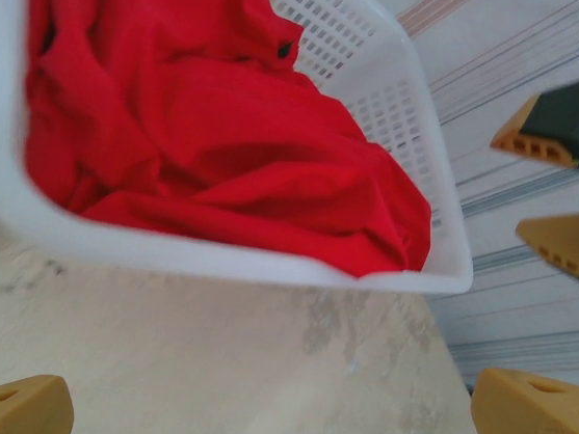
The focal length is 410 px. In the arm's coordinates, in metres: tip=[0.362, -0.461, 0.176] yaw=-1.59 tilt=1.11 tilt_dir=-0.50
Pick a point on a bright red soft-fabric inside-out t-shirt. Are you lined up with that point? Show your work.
Bright red soft-fabric inside-out t-shirt: pixel (177, 121)
Going straight down, the gripper lands at: (49, 414)
Offset right in the picture ≈ 0.012 m
Offset up in the picture ≈ 0.150 m
Picture right, in the arm's axes = (cos(yaw), sin(yaw)) = (cos(-1.59), sin(-1.59)) = (-0.019, -1.000)
Picture up, in the arm's axes = (-sin(yaw), cos(yaw)) = (1.000, -0.019)
Move = offset right × picture right + offset up × picture up = 0.012 × (-0.019, -1.000) + 0.150 × (1.000, -0.019) = (0.150, -0.015) m
Goal = tip + move = (0.362, -0.461) + (0.150, -0.015) = (0.512, -0.476) m
Length of the move = √(0.150² + (-0.015)²) = 0.151 m
Lined up (within 0.02 m)? 0.151 ≥ 0.02, so no
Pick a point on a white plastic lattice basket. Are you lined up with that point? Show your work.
White plastic lattice basket: pixel (359, 56)
Going straight down, the gripper lands at: (49, 414)
Offset right in the picture ≈ 0.190 m
Offset up in the picture ≈ 0.339 m
Picture right, in the arm's axes = (cos(yaw), sin(yaw)) = (cos(-1.59), sin(-1.59)) = (-0.019, -1.000)
Picture up, in the arm's axes = (-sin(yaw), cos(yaw)) = (1.000, -0.019)
Move = offset right × picture right + offset up × picture up = 0.190 × (-0.019, -1.000) + 0.339 × (1.000, -0.019) = (0.335, -0.196) m
Goal = tip + move = (0.362, -0.461) + (0.335, -0.196) = (0.697, -0.657) m
Length of the move = √(0.335² + (-0.196)²) = 0.388 m
Lined up (within 0.02 m)? 0.388 ≥ 0.02, so no
